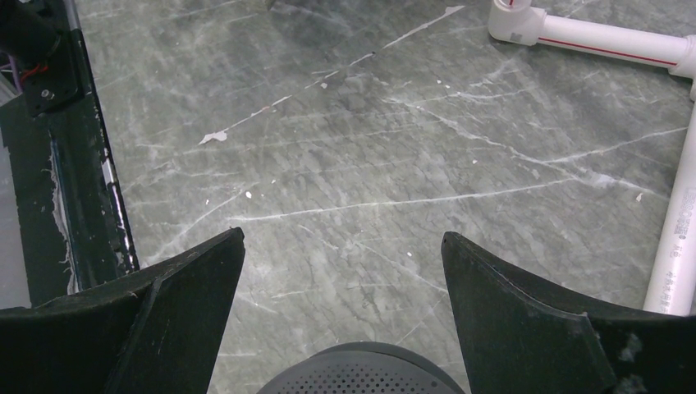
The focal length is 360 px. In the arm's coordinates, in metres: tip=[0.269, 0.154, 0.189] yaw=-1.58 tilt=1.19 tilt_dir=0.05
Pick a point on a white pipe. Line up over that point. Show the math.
White pipe: at (673, 278)
Where the gripper would land: (381, 277)
Gap right in the picture ~ 0.217 m
Gap up in the picture ~ -0.007 m
Picture right, in the arm's axes = (cos(yaw), sin(yaw)) = (cos(-1.58), sin(-1.58)) = (-0.009, -1.000)
Picture up, in the arm's axes = (-sin(yaw), cos(yaw)) = (1.000, -0.009)
Move = gap right * picture right + gap up * picture up = 0.217 * (-0.009, -1.000) + (-0.007) * (1.000, -0.009) = (-0.009, -0.217) m
Target = tip + move = (0.269, 0.154) + (-0.009, -0.217) = (0.260, -0.063) m
Distance to move = sqrt((-0.009)**2 + (-0.217)**2) = 0.217 m
Lined up to begin with (within 0.02 m)? 0.217 >= 0.02, so no
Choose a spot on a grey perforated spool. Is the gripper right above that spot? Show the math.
Grey perforated spool: at (339, 373)
Where the gripper would land: (381, 277)
Gap right in the picture ~ -0.023 m
Gap up in the picture ~ -0.069 m
Picture right, in the arm's axes = (cos(yaw), sin(yaw)) = (cos(-1.58), sin(-1.58)) = (-0.009, -1.000)
Picture up, in the arm's axes = (-sin(yaw), cos(yaw)) = (1.000, -0.009)
Move = gap right * picture right + gap up * picture up = -0.023 * (-0.009, -1.000) + (-0.069) * (1.000, -0.009) = (-0.069, 0.024) m
Target = tip + move = (0.269, 0.154) + (-0.069, 0.024) = (0.200, 0.178) m
Distance to move = sqrt((-0.069)**2 + 0.024**2) = 0.073 m
Lined up (within 0.02 m)? 0.073 >= 0.02, so no
